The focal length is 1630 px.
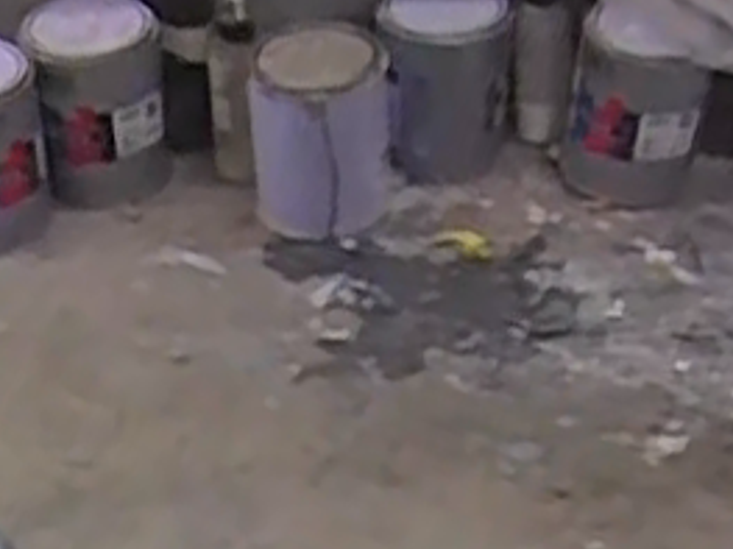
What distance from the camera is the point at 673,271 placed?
1.240m

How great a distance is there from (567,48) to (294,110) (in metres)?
0.219

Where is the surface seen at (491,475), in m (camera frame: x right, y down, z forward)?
(0.080, 0.128, 1.037)

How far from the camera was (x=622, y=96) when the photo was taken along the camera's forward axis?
4.077 feet

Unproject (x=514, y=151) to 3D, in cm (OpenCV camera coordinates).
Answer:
(11.7, -9.7, 129.4)

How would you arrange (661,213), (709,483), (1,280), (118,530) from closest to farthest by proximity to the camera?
1. (118,530)
2. (709,483)
3. (1,280)
4. (661,213)

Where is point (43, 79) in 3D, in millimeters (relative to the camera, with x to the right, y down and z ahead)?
(-244, -147, 1236)

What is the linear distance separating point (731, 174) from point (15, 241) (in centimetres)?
57.1

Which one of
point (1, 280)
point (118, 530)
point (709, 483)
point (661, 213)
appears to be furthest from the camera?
point (661, 213)

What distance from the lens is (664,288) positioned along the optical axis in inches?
48.16

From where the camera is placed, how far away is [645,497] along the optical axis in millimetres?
1023

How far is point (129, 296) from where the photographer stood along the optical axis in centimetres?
118.0

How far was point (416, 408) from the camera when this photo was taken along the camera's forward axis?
108.6 cm

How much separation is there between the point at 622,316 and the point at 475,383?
0.140 metres

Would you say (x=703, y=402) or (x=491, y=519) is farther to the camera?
(x=703, y=402)

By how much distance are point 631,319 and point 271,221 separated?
29.8 centimetres

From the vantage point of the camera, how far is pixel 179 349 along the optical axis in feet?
3.737

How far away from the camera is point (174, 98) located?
131.3 centimetres

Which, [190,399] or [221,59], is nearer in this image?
[190,399]

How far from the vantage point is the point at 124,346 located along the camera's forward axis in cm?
113.2

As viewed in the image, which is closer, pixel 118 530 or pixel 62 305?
pixel 118 530

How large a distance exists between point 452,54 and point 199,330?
296 millimetres

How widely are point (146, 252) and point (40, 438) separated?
0.901ft
